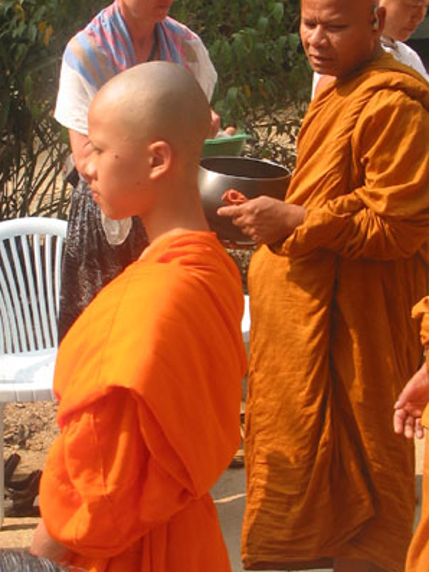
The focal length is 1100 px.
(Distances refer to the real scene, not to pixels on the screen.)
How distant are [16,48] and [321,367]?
3337 mm

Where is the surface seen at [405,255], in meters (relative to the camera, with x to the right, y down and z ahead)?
(0.54, -0.09, 3.14)

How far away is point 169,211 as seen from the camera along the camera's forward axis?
207 centimetres

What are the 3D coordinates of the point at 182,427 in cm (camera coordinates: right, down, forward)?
(-6, 24, 187)

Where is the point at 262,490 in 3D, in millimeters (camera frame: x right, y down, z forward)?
(145, 618, 3325)

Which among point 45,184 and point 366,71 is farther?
point 45,184

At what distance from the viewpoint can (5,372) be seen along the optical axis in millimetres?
4333

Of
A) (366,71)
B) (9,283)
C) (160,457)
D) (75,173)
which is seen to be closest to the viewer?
(160,457)

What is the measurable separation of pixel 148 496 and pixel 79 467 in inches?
5.0

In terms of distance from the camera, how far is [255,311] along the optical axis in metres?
3.36

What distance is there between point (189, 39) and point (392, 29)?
0.70 m

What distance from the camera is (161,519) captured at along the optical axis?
6.25ft

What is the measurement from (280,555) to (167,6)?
5.81 feet

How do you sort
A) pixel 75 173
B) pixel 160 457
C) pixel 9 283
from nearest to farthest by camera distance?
pixel 160 457
pixel 75 173
pixel 9 283

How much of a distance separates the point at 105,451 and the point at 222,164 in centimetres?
163

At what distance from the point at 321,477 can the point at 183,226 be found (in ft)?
4.64

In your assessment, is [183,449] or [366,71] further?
[366,71]

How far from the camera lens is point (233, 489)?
4.55 metres

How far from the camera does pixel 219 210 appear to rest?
118 inches

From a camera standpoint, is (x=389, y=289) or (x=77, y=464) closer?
(x=77, y=464)

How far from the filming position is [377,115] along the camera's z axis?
3.04 m

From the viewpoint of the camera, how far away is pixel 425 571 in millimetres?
2665

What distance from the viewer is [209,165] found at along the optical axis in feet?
10.9
